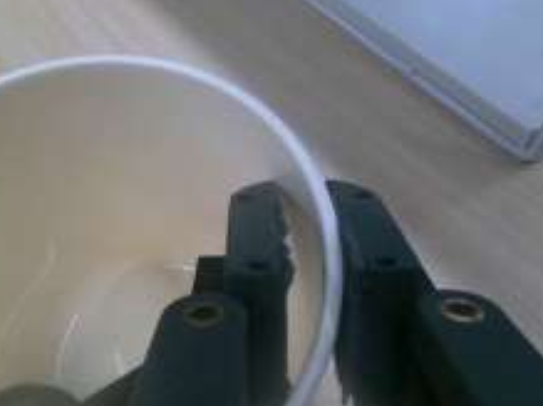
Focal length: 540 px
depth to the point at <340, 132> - 204 mm
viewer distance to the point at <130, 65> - 99 mm
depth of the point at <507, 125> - 186 mm
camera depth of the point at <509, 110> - 184 mm
